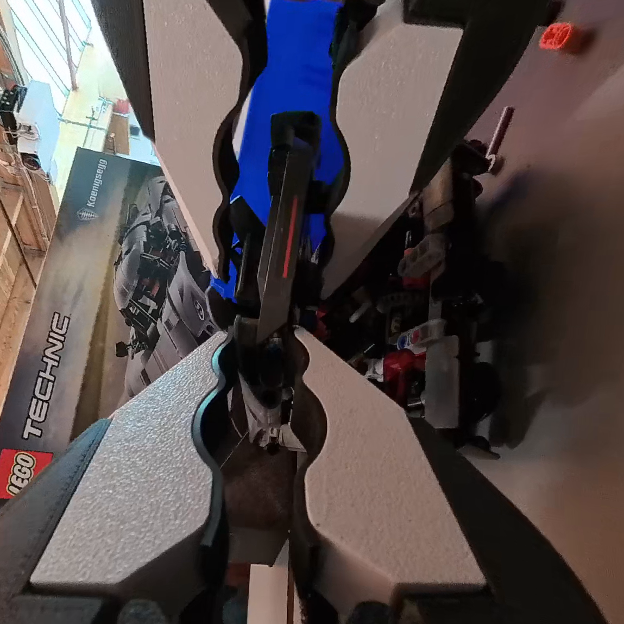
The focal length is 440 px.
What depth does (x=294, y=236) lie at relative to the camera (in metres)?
0.135

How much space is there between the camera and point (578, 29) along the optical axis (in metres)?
0.187

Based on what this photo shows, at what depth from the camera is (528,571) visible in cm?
6.4

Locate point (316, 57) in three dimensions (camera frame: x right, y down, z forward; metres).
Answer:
(-0.001, -0.134, 0.265)

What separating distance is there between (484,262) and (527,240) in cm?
2.9

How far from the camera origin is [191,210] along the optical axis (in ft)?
0.486

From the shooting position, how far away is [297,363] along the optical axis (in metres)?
0.119

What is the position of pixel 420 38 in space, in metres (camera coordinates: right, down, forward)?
(0.022, -0.058, 0.110)

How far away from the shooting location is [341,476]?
7.8cm

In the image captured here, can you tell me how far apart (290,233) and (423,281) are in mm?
80

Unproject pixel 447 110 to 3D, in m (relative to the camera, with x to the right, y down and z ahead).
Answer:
(0.031, -0.047, 0.120)

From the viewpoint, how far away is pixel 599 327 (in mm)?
145

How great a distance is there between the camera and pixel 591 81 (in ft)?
0.575

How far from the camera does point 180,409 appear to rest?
91mm
